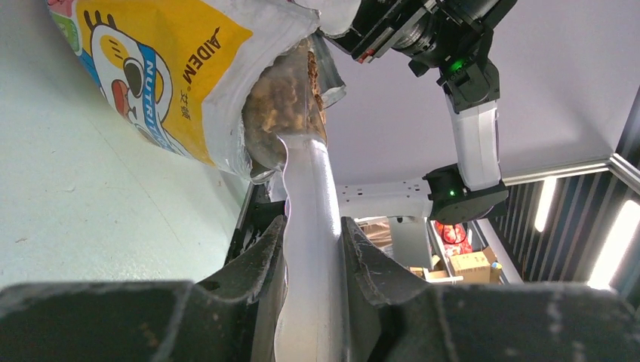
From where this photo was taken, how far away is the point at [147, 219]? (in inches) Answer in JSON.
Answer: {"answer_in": 13.8}
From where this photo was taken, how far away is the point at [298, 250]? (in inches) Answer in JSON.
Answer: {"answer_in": 4.6}
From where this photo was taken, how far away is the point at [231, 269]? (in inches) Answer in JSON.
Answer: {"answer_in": 3.3}
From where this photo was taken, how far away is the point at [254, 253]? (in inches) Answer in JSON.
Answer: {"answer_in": 3.8}
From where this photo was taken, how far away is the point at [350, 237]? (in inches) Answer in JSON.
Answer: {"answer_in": 4.4}
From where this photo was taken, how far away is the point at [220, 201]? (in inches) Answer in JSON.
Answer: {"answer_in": 20.8}
